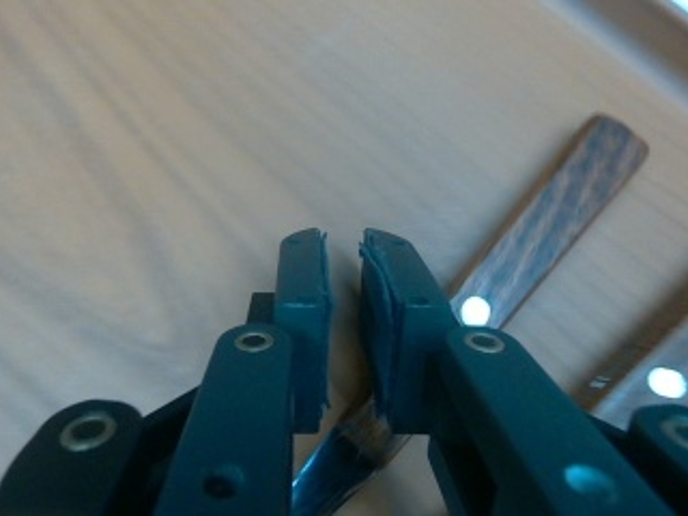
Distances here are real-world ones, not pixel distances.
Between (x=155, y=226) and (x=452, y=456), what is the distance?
0.272 feet

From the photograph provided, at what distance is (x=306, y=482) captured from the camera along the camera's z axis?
10.0 cm

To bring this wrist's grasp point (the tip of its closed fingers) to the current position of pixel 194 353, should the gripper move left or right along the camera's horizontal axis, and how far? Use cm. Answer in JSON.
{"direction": "left", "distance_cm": 3.4}

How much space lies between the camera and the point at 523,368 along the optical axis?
0.068 meters

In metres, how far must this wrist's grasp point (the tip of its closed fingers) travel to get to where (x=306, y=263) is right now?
0.029

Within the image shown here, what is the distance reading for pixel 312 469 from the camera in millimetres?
101

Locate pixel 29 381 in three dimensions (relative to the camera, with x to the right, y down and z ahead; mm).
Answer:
(-72, 28, 100)

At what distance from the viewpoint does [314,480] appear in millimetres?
100

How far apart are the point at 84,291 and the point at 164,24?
0.075m

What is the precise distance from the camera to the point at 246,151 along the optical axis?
0.117 meters

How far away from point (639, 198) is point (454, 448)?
0.088 m

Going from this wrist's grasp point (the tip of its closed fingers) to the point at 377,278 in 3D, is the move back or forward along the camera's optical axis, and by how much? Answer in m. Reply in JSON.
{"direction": "back", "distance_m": 0.027}

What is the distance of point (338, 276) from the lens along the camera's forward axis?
10.4 centimetres

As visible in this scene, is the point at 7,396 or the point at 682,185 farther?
the point at 682,185

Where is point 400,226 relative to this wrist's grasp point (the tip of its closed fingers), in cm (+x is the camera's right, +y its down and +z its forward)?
(1.5, -1.6, 0.4)

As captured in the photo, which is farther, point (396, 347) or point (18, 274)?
point (18, 274)

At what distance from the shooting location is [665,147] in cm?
12.6

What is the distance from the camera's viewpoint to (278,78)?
4.83 inches

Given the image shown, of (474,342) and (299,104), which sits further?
(299,104)

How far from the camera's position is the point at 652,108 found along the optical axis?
0.129 meters

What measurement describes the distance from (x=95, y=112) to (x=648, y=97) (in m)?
0.145

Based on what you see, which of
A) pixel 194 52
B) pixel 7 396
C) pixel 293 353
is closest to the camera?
pixel 293 353

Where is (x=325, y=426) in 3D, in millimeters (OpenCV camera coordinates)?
(-4, 38, 104)

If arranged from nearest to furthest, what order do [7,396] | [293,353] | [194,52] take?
[293,353]
[7,396]
[194,52]

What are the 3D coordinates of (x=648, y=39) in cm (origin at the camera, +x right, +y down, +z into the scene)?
(7.9, -5.7, 12.8)

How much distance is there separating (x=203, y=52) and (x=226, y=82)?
0.038 feet

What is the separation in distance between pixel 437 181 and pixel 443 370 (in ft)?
0.197
